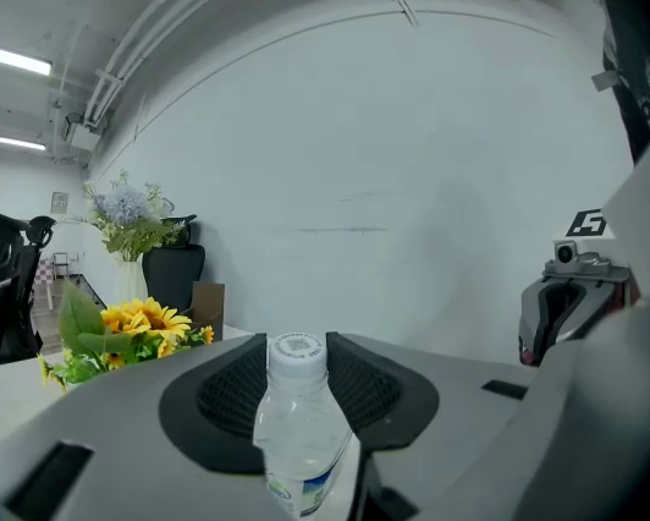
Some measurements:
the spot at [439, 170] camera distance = 50.7 centimetres
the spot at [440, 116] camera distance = 48.2 centimetres
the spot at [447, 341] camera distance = 53.5 centimetres
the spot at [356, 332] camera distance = 61.4 centimetres
